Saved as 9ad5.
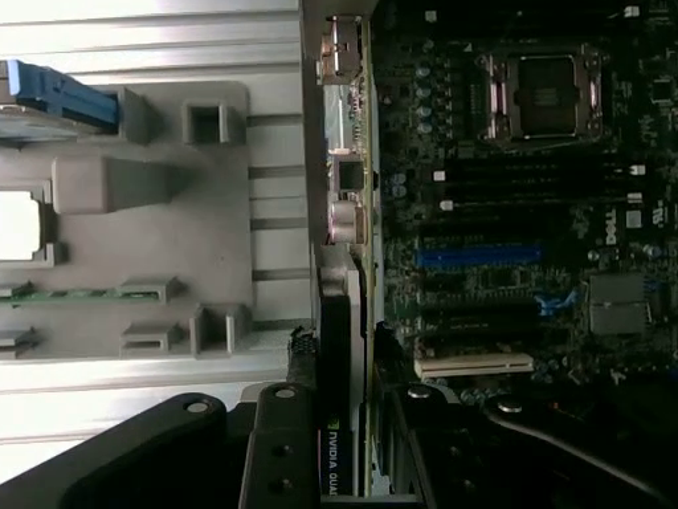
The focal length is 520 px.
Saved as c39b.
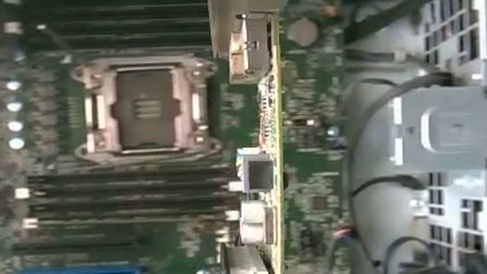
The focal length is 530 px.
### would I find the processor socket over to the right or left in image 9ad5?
right

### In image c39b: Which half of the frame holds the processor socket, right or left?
left

